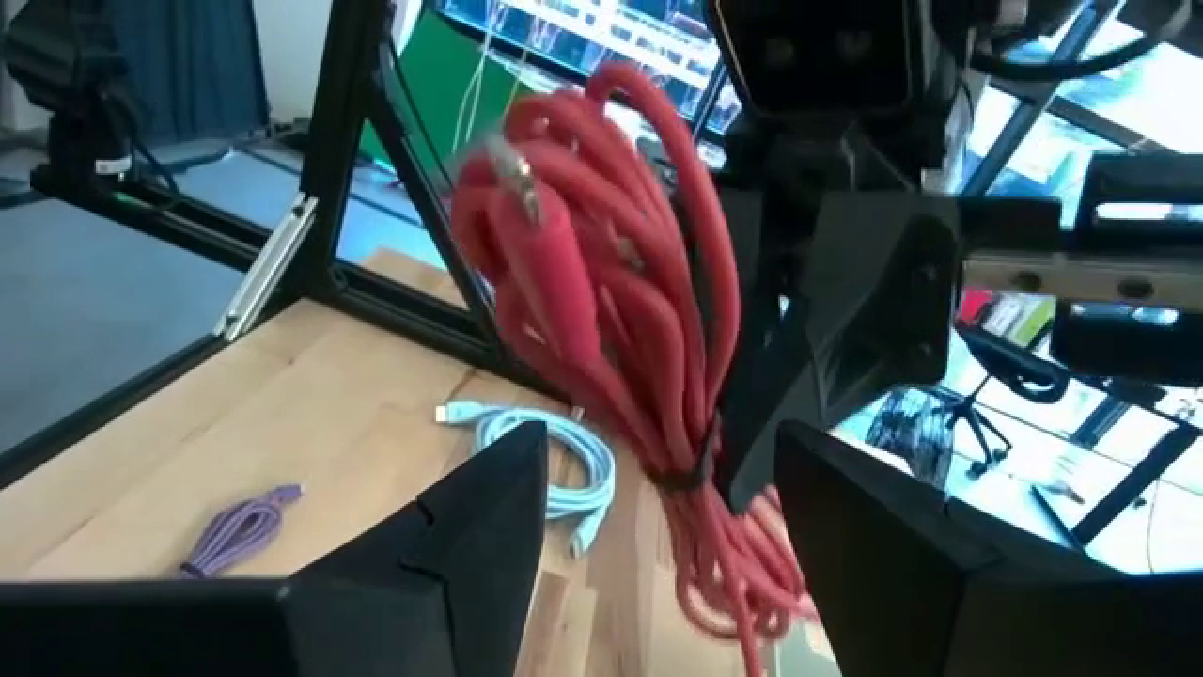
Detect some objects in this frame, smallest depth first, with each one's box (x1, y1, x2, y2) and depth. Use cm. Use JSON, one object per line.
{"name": "purple cable", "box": [179, 485, 303, 579], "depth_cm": 37.4}
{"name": "light blue cable", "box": [436, 401, 617, 557], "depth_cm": 50.5}
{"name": "dark blue curtain", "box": [105, 0, 269, 145], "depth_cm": 255.5}

